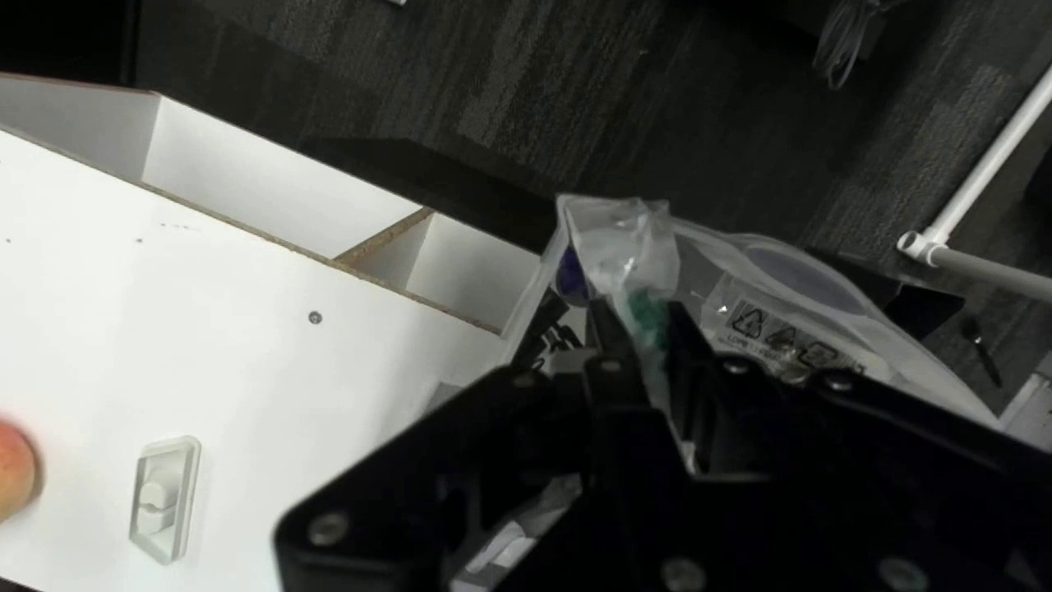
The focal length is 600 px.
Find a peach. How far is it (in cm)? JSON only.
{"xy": [16, 453], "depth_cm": 35.9}
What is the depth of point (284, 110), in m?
1.092
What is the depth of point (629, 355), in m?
0.134
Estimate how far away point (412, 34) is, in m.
1.050
